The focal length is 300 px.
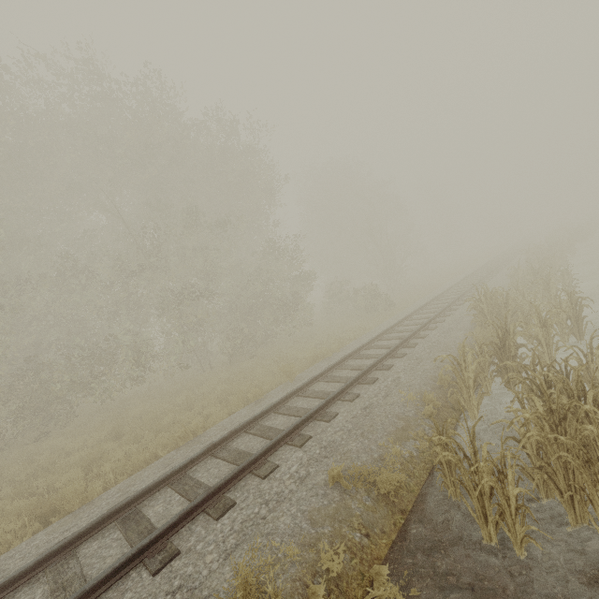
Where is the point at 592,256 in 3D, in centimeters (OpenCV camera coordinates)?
(2207, -320, 2253)

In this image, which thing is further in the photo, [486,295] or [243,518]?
[486,295]

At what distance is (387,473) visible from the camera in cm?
497

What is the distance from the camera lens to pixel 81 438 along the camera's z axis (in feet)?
37.2

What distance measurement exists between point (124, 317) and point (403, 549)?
15556 millimetres

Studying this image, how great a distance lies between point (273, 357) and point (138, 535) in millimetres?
10884

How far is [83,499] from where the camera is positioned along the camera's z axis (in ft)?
22.4

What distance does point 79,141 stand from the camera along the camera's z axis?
54.2ft

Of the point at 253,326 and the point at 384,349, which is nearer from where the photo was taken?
the point at 384,349

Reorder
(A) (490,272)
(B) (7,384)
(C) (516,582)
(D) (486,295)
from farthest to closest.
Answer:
1. (A) (490,272)
2. (B) (7,384)
3. (D) (486,295)
4. (C) (516,582)

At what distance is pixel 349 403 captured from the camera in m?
7.52

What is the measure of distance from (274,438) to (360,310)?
17.8 metres

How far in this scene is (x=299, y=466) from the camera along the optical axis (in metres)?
5.63

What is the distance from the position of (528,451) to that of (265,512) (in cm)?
404

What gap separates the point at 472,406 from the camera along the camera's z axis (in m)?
6.63

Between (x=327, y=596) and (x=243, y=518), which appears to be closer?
(x=327, y=596)

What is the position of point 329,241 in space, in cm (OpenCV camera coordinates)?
(334, -632, 3288)

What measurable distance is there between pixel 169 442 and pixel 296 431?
4542 mm

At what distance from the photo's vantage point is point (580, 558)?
3590mm

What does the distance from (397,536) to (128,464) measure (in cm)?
704

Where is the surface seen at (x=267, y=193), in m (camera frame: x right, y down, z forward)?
(-2.08, -6.83, 19.27)

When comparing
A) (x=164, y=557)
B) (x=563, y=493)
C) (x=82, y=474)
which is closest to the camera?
(x=563, y=493)
